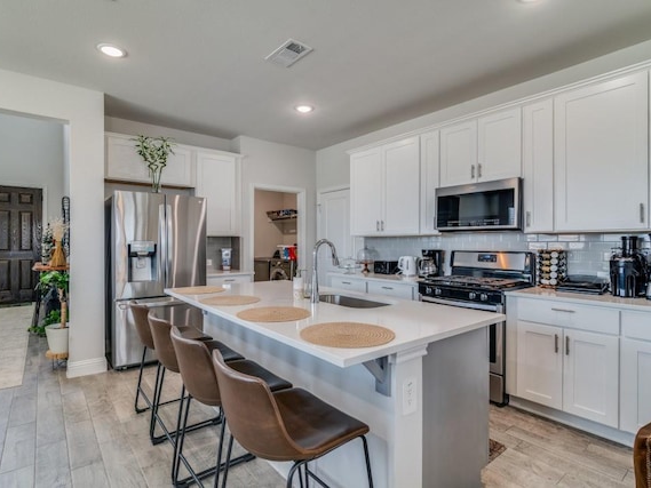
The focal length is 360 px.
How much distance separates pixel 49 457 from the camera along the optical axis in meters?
2.08

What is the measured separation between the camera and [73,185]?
11.0 feet

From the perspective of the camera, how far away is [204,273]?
157 inches

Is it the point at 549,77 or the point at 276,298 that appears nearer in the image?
the point at 276,298

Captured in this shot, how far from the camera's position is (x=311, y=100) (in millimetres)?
3685

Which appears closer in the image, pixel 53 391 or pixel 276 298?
pixel 276 298

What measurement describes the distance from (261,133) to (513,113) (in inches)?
118

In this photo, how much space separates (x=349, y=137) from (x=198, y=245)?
256cm

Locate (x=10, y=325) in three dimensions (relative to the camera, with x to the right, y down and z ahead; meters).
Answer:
(-4.68, 1.21, 5.19)

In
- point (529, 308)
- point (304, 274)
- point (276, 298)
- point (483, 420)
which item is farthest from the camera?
point (304, 274)

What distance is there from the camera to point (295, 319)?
1688 mm

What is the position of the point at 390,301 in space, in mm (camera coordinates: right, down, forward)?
(394, 348, 2204)

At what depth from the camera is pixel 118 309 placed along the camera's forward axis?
3.47 m

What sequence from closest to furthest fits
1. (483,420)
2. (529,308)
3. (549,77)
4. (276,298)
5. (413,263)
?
(483,420) < (276,298) < (529,308) < (549,77) < (413,263)

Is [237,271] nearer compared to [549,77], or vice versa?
[549,77]

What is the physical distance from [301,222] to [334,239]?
2.04 feet

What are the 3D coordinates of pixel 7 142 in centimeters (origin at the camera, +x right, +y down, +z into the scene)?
(-602, -193, 661)

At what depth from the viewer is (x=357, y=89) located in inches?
136

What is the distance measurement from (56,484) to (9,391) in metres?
1.69

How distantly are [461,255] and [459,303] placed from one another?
0.82 metres

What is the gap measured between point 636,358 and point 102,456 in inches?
128

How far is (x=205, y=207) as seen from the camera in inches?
157

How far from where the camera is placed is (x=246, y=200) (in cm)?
494
